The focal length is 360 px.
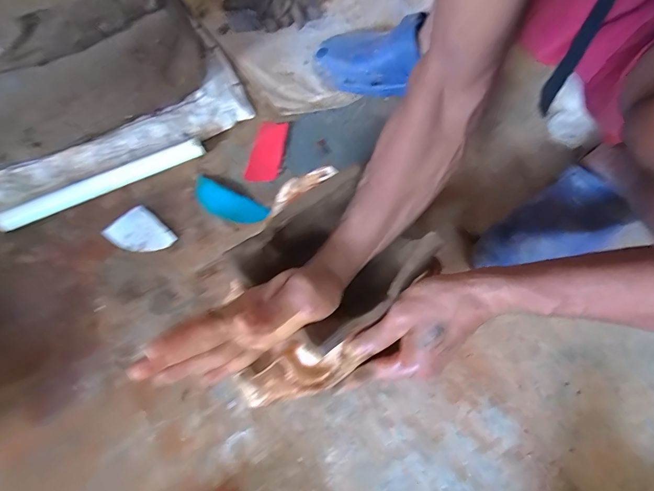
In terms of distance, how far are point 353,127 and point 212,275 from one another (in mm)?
299

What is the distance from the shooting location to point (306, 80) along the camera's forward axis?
58.7 cm

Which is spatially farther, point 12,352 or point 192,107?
point 192,107

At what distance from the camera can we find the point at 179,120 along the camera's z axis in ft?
1.787

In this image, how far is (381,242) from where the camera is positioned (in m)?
0.360

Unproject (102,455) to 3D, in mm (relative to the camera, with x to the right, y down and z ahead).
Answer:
(-225, 210, 363)

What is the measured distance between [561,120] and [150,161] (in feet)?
1.929

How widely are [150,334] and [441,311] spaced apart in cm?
32.5

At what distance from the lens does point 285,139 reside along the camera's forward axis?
52.8 cm

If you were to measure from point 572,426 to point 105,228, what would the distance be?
23.39 inches

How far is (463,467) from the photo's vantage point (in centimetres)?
36.5

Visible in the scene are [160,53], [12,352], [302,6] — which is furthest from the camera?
[302,6]

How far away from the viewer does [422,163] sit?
35.4cm

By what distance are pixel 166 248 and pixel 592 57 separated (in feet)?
1.768

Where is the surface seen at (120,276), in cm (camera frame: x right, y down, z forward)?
(-25.6, 3.8, 44.7)

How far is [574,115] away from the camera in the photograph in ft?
1.705

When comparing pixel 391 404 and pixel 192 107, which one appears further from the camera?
pixel 192 107

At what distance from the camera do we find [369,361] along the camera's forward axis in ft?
1.073

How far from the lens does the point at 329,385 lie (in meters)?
0.334

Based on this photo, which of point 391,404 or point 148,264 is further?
point 148,264

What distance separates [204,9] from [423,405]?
2.388 ft

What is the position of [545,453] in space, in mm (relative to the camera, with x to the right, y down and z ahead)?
(225, 214, 372)

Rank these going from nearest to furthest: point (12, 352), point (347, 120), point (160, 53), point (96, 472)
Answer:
point (96, 472), point (12, 352), point (160, 53), point (347, 120)
